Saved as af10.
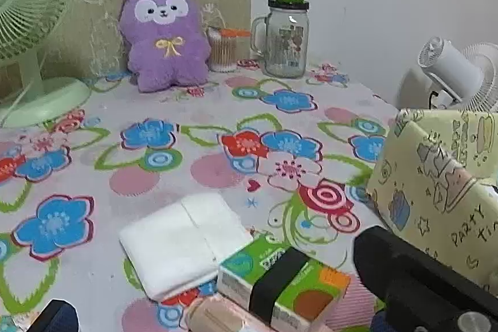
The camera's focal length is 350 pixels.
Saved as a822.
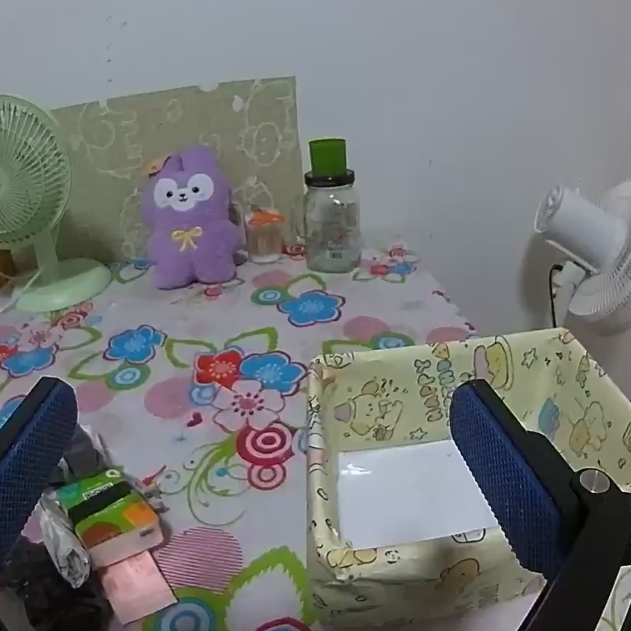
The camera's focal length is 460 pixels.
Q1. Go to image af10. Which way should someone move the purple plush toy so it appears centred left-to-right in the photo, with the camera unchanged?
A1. Right

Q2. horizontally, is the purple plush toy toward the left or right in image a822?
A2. Left

